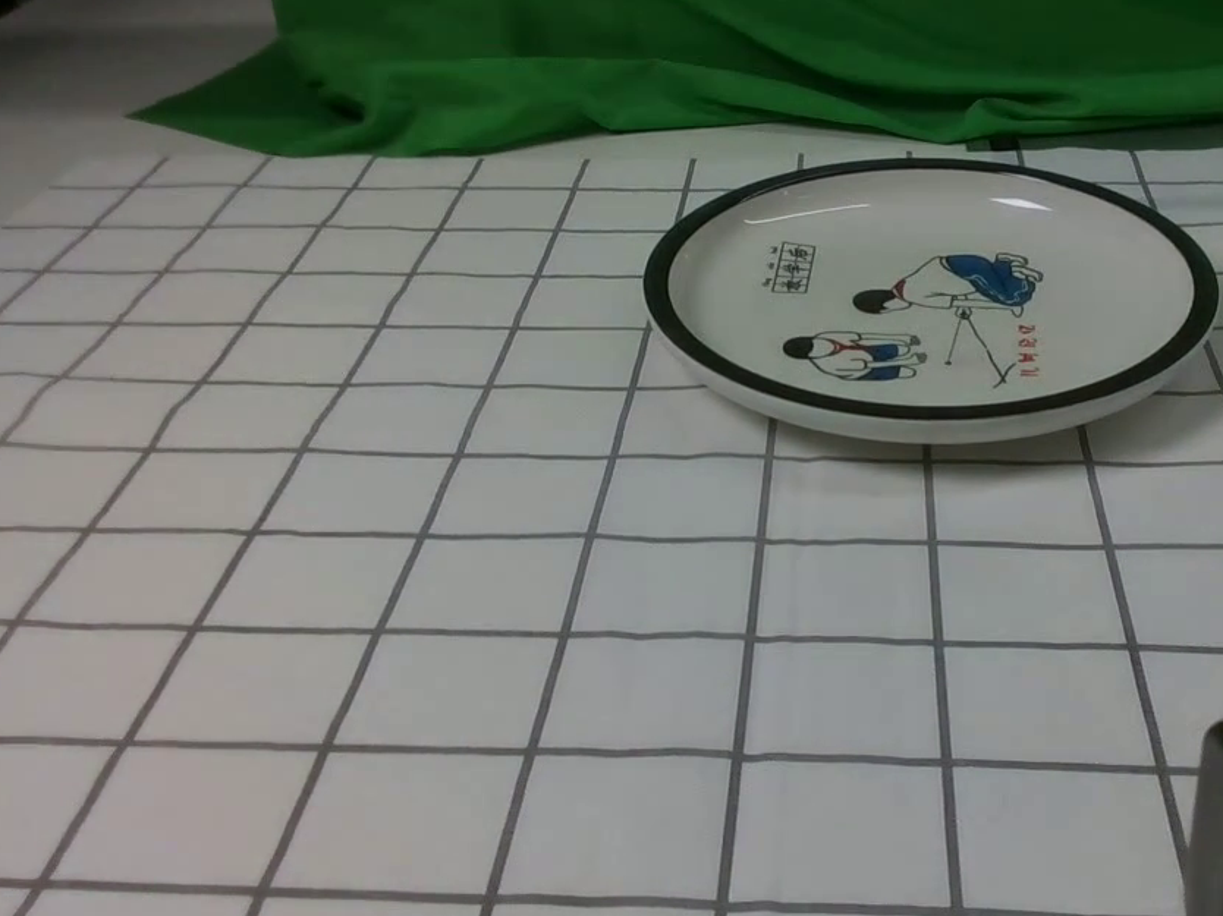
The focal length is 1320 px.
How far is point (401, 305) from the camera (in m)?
0.480
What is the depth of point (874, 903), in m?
0.269
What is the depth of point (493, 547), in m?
0.365
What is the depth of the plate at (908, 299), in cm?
42.4
